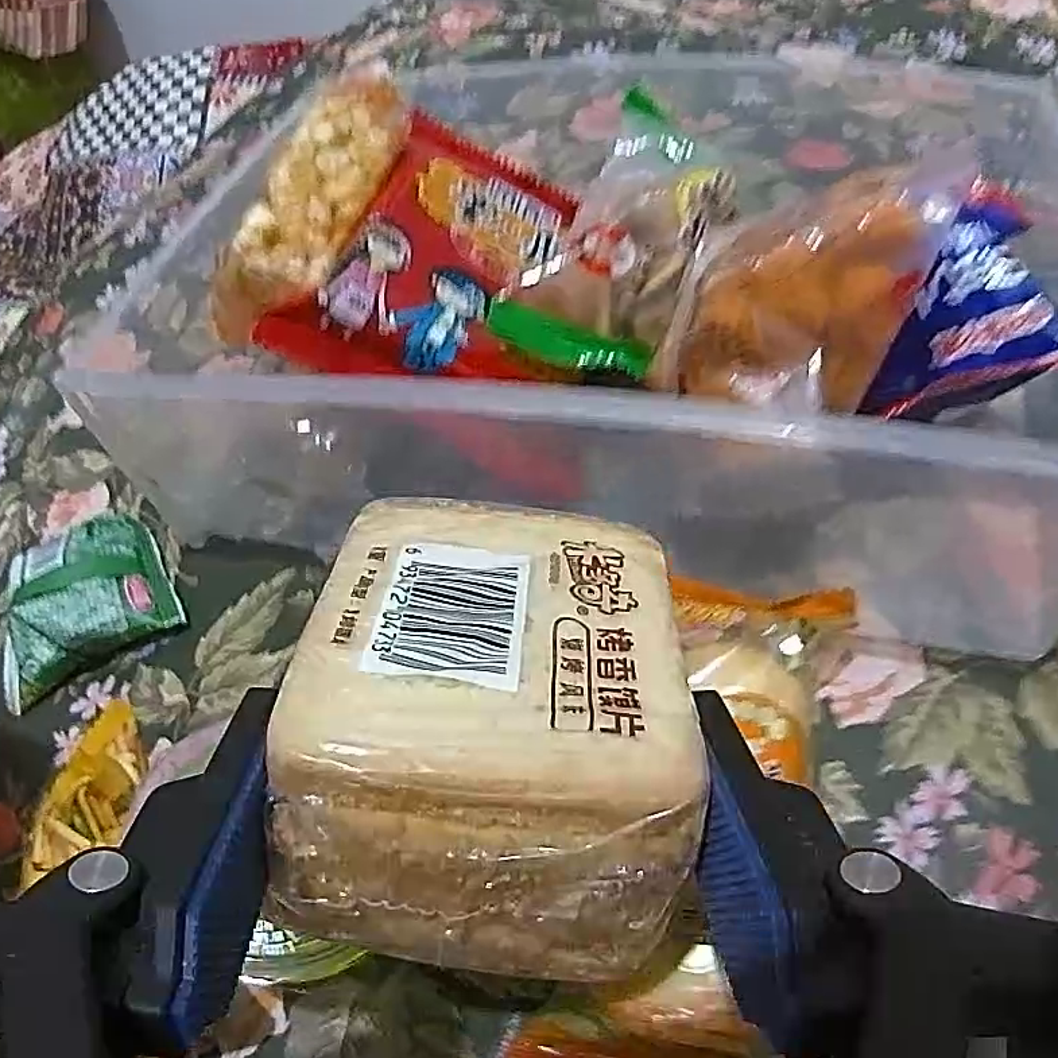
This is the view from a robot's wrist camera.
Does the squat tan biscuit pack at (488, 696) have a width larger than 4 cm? yes
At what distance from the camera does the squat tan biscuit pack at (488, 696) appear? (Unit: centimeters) about 9.8 cm
